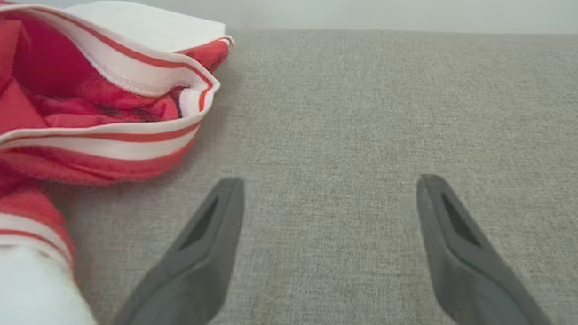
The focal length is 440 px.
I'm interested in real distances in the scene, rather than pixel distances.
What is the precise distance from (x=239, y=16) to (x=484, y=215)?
0.432m

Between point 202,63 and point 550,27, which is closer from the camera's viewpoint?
point 202,63

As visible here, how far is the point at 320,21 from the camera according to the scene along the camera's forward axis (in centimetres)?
51.5

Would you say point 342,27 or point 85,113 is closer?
point 85,113

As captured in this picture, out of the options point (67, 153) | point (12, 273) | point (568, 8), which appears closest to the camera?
point (12, 273)

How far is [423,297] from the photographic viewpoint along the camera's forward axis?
0.474ft

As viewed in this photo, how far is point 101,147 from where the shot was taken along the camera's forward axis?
0.579 feet

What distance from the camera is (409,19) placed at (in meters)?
0.495

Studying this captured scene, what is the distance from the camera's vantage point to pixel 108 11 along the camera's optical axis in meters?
0.307

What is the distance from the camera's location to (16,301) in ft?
0.408

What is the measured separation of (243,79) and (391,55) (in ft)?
0.341

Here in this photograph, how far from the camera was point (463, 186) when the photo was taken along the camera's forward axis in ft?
0.605

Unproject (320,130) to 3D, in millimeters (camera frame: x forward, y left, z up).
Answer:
(224, -16, 17)

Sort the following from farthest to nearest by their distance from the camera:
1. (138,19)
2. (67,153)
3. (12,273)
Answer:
(138,19)
(67,153)
(12,273)

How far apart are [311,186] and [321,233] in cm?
2.7

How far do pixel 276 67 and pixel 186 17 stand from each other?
0.255ft

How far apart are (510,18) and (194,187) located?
43.9cm

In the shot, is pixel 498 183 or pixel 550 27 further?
pixel 550 27

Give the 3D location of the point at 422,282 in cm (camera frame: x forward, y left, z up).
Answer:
(14.8, -4.7, -4.3)

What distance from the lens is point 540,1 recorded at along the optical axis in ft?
1.500

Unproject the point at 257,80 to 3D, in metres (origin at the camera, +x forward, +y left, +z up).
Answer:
(0.274, 0.018, 0.050)

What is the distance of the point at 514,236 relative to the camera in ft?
0.525

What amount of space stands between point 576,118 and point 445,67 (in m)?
0.089
